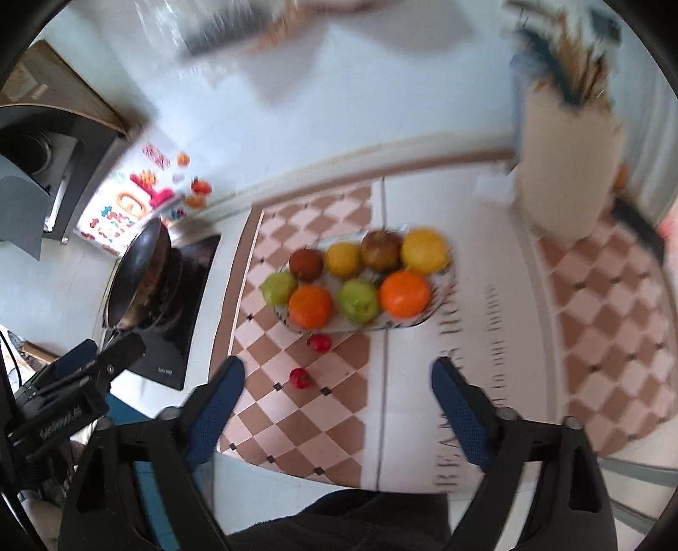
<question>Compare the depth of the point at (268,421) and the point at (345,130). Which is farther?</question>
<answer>the point at (345,130)</answer>
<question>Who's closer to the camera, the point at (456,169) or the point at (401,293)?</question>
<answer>the point at (401,293)</answer>
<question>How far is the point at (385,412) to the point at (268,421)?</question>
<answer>18.7 centimeters</answer>
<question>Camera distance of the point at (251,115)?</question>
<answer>39.5 centimeters</answer>
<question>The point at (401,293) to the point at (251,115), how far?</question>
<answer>41.7 centimeters</answer>
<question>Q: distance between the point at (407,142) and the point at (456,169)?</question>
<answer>10.8 centimeters</answer>
